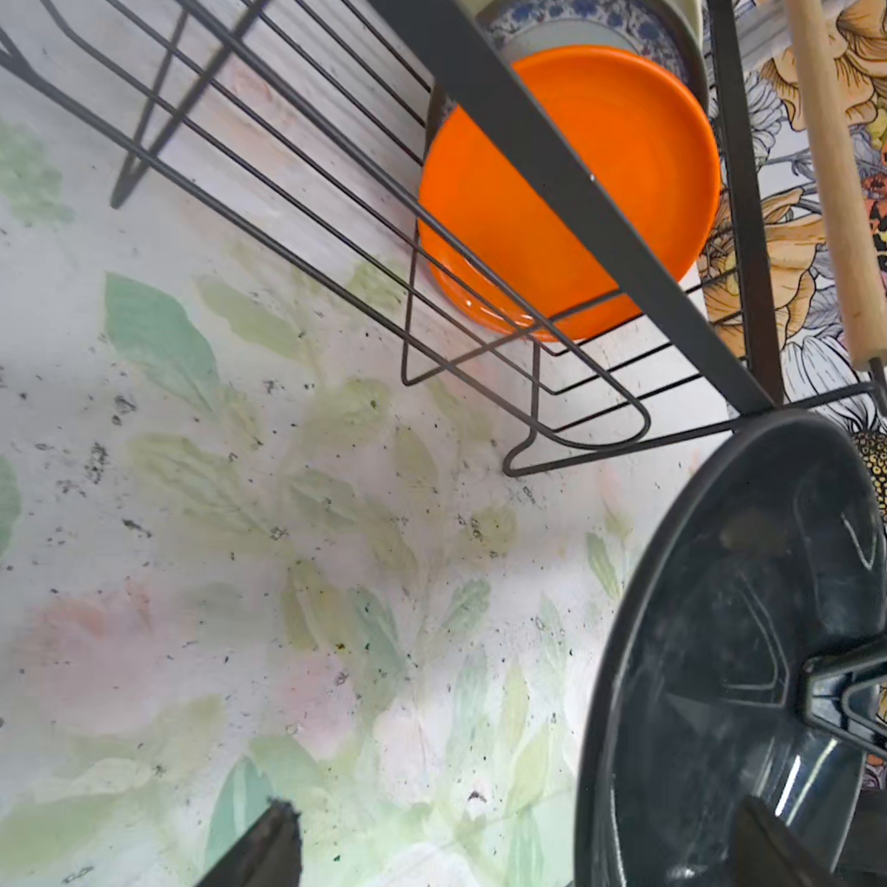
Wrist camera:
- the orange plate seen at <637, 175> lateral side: right
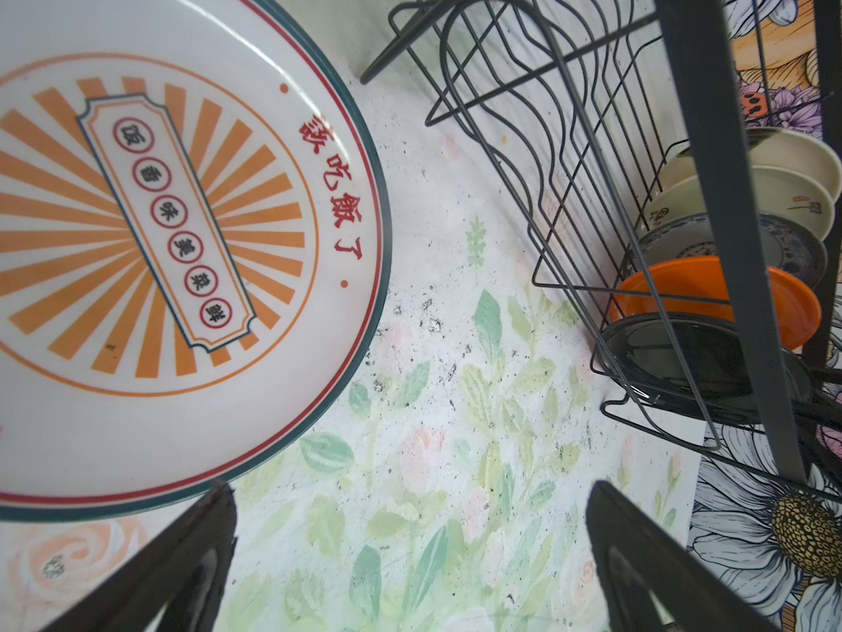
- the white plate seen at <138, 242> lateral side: left
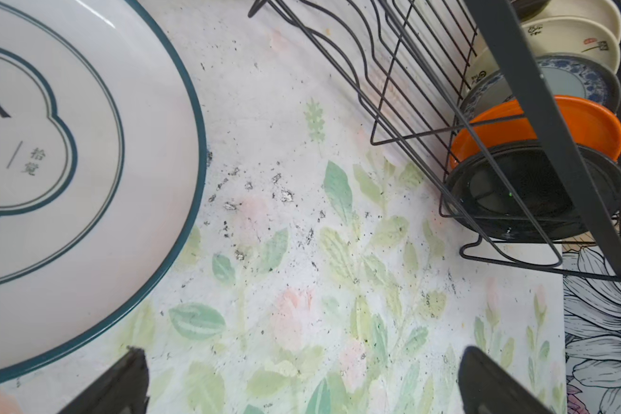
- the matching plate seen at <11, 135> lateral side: left
